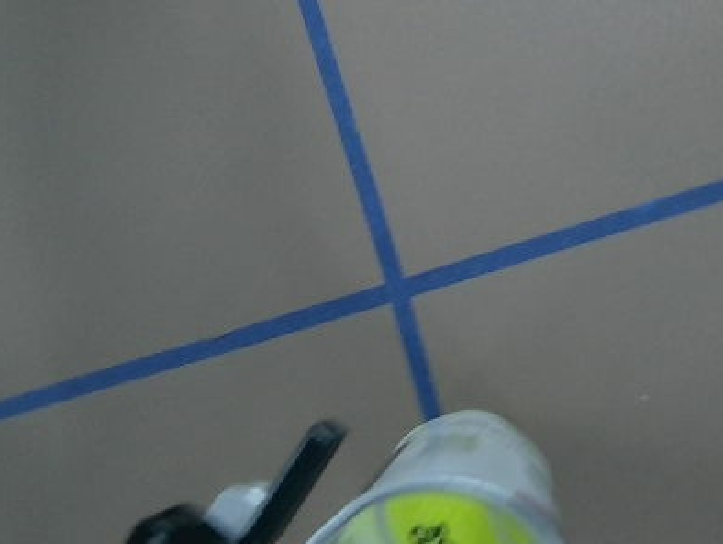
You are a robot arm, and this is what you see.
1. What's the z-distance of the spot at pixel (338, 100) from the camera (mm)?
429 mm or so.
2. So how far is the spot at pixel (334, 304) from the spot at pixel (670, 464) (mm)?
Around 180 mm, point to point.
3. Depth of the spot at pixel (334, 304) from the viewer (mm)?
It's roughly 431 mm from the lens.
4. Report the point-to-point distance between the spot at pixel (338, 100) and the spot at pixel (534, 263). In mm, please.
Just about 129 mm.
